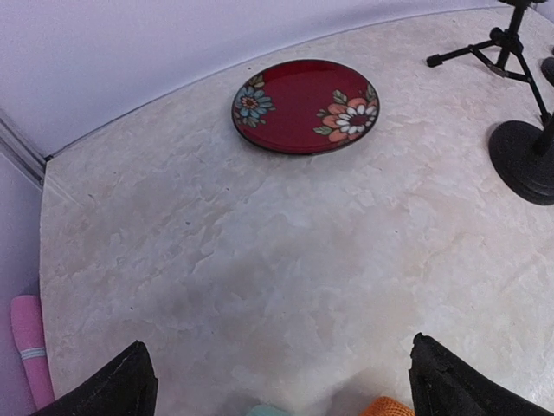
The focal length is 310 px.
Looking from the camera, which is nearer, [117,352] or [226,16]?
[117,352]

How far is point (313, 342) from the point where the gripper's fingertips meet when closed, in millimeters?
129

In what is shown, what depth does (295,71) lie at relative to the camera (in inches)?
13.76

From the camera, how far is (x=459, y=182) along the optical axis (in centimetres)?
26.0

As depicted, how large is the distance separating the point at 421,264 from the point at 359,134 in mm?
134

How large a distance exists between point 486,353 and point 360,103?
0.273 meters

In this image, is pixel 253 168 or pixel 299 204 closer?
pixel 299 204

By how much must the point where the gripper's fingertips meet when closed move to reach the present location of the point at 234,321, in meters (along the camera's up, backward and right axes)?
(-0.038, -0.133, -0.035)

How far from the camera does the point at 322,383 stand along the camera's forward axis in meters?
0.195

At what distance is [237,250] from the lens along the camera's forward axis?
25.8 cm

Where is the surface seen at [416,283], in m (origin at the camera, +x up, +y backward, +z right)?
(-0.060, -0.221, 0.110)

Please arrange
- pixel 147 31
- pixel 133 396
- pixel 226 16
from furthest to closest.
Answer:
pixel 226 16, pixel 147 31, pixel 133 396

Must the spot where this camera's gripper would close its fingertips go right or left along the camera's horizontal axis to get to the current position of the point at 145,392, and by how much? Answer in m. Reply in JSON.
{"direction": "left", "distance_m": 0.047}

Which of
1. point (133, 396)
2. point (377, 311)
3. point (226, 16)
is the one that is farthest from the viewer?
point (226, 16)

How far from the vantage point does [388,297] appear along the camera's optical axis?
0.220 metres

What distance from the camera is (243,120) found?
31.6cm

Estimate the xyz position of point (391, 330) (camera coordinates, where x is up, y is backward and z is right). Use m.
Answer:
(-0.091, -0.207, 0.085)

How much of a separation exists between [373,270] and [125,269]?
0.732 feet

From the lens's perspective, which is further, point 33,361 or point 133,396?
point 33,361

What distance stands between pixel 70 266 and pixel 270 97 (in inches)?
11.55

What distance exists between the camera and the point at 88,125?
0.396m

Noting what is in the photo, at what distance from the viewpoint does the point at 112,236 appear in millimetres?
283

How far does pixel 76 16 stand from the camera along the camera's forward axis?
0.268 m

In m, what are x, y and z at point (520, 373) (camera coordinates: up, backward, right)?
(-0.132, -0.166, 0.195)

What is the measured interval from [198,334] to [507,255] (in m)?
0.274

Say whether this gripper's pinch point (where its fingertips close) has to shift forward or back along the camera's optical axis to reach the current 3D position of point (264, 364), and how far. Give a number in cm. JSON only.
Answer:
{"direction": "forward", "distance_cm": 11.4}

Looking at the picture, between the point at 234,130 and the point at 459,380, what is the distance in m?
0.315
